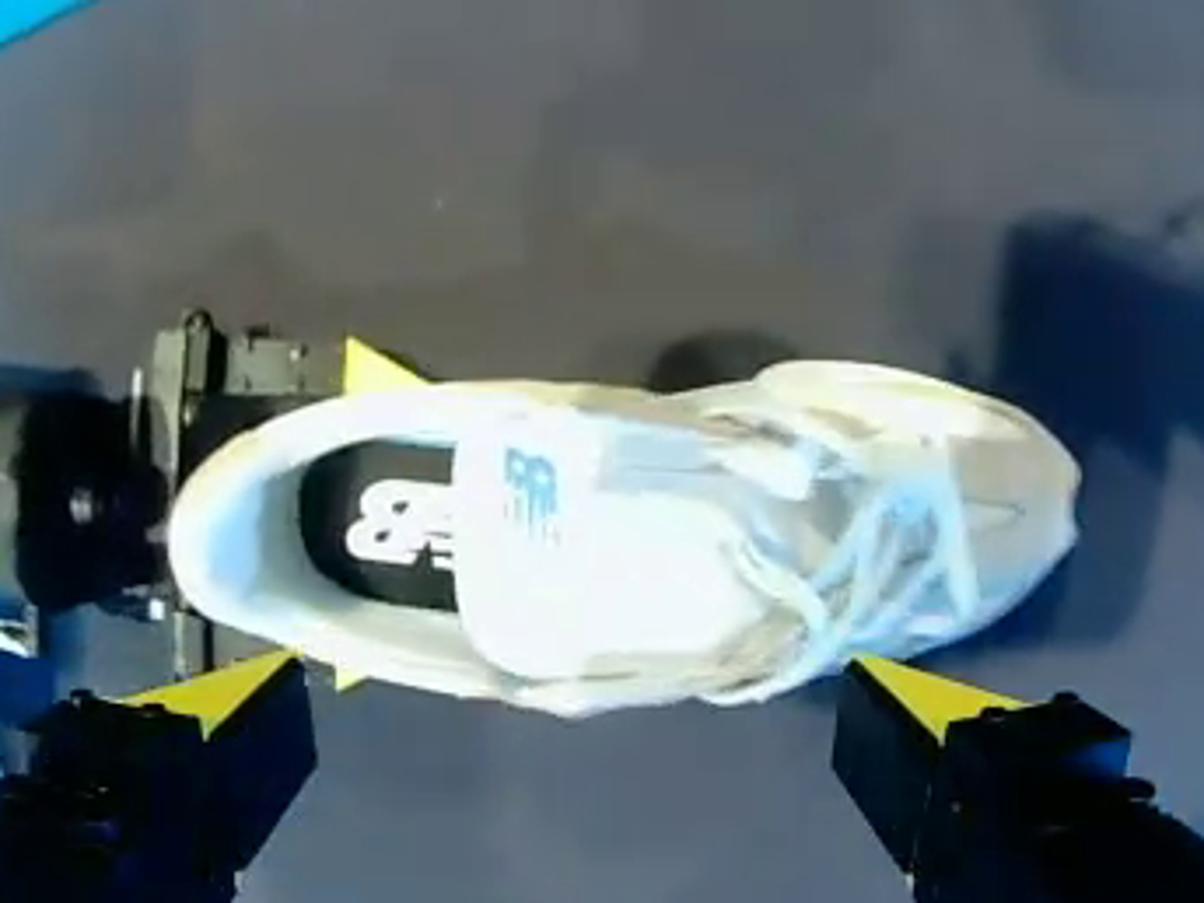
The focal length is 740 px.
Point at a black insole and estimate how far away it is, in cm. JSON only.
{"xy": [376, 498], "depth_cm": 24.3}
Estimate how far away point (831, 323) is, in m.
0.271
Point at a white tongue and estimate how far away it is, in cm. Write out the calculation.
Position in the image: (586, 561)
Edges: (455, 545), (735, 536)
Span in the image = sqrt((735 - 455)^2 + (545 - 536)^2) = 280 px
Physical span ≈ 7.0 cm
Depth = focal length * physical span / span in the image = 740 * 7.0 / 280 = 18.5 cm
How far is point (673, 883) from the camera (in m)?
0.268
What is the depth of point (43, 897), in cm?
4.1
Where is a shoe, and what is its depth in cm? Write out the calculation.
Position in the image: (705, 544)
Edges: (615, 391), (635, 705)
Span in the image = sqrt((635 - 615)^2 + (705 - 391)^2) = 315 px
Physical span ≈ 7.7 cm
Depth = focal length * physical span / span in the image = 740 * 7.7 / 315 = 18.1 cm
